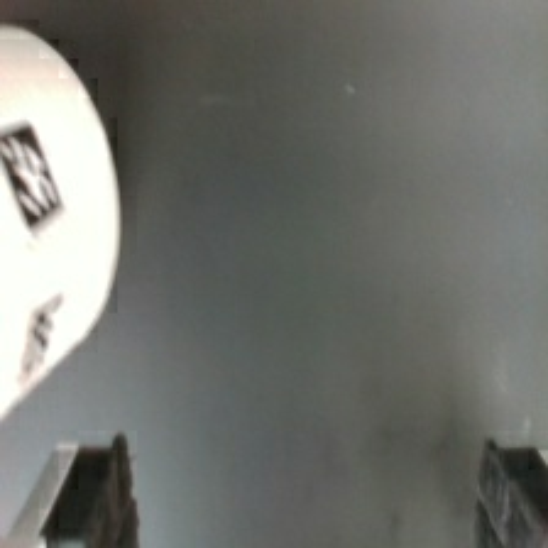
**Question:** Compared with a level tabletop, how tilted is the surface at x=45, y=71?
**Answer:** 81°

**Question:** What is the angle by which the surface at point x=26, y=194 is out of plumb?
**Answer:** 5°

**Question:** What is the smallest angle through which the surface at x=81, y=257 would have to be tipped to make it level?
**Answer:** 82°

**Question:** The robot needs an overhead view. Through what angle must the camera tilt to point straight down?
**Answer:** 17°

